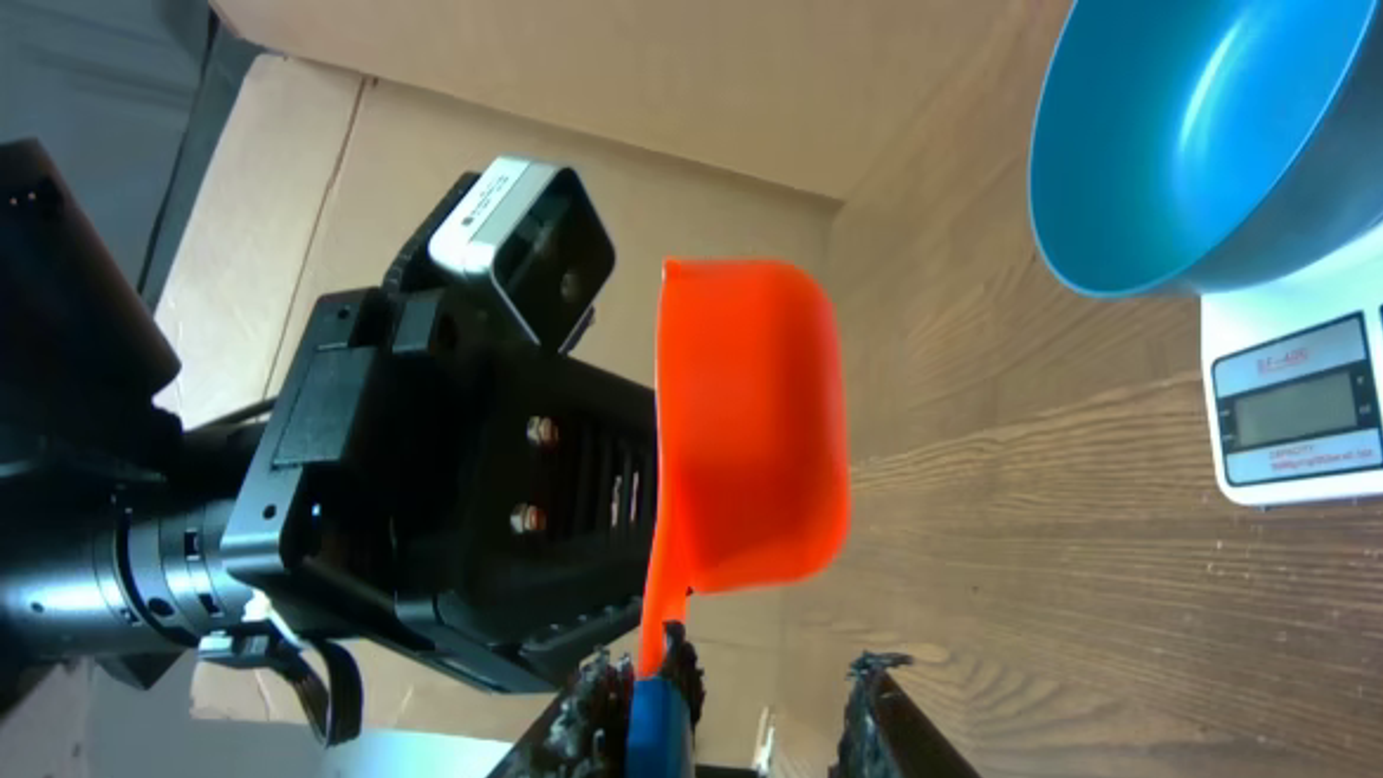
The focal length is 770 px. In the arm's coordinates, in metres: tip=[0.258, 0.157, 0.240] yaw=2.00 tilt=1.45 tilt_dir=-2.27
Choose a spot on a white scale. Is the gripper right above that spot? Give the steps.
White scale: at (1358, 351)
Spot straight below the gripper: right of the picture
Offset right in the picture ≈ -0.033 m
Offset up in the picture ≈ 0.159 m
Picture right, in the arm's axes = (cos(yaw), sin(yaw)) = (cos(2.00), sin(2.00)) = (-0.416, 0.909)
Picture up, in the arm's axes = (-sin(yaw), cos(yaw)) = (-0.909, -0.416)
Move = offset right × picture right + offset up × picture up = -0.033 × (-0.416, 0.909) + 0.159 × (-0.909, -0.416) = (-0.131, -0.096) m
New position = tip + move = (0.258, 0.157) + (-0.131, -0.096) = (0.127, 0.061) m
Distance to move = √((-0.131)² + (-0.096)²) = 0.162 m
Lined up (within 0.02 m)? 0.162 ≥ 0.02, so no
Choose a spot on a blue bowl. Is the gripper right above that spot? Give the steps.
Blue bowl: at (1247, 119)
Spot straight below the gripper: right of the picture
Offset right in the picture ≈ -0.010 m
Offset up in the picture ≈ 0.267 m
Picture right, in the arm's axes = (cos(yaw), sin(yaw)) = (cos(2.00), sin(2.00)) = (-0.416, 0.909)
Picture up, in the arm's axes = (-sin(yaw), cos(yaw)) = (-0.909, -0.416)
Move = offset right × picture right + offset up × picture up = -0.010 × (-0.416, 0.909) + 0.267 × (-0.909, -0.416) = (-0.239, -0.120) m
New position = tip + move = (0.258, 0.157) + (-0.239, -0.120) = (0.019, 0.037) m
Distance to move = √((-0.239)² + (-0.120)²) = 0.267 m
Lined up (within 0.02 m)? 0.267 ≥ 0.02, so no
